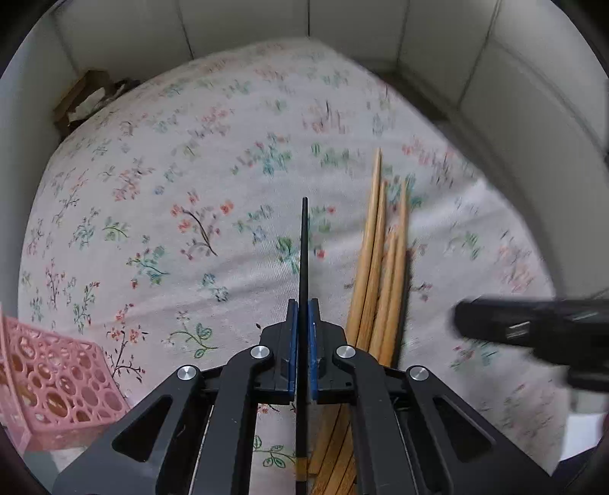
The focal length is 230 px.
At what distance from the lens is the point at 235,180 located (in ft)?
0.557

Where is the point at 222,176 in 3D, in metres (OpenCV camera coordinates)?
(-0.065, -0.058, 0.172)

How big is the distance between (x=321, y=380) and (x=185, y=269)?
0.388 feet

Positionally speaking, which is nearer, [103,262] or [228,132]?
[103,262]

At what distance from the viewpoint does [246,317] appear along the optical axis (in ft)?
0.434

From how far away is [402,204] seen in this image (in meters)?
0.160

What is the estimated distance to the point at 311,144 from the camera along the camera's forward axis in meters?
0.183

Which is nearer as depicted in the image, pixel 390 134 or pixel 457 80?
pixel 390 134

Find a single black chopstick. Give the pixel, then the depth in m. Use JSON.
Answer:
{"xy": [303, 248], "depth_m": 0.138}

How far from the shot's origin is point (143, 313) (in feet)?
0.431

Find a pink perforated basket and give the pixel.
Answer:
(57, 381)

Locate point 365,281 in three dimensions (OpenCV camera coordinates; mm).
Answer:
(35, 18, 134)

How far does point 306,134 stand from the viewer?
18.7cm

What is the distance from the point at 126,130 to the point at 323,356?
332mm

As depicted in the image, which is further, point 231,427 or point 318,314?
point 318,314

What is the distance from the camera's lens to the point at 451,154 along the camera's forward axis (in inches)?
7.08

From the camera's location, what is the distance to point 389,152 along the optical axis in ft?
0.590

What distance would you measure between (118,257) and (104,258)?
0.065 feet

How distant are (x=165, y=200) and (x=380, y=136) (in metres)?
0.194
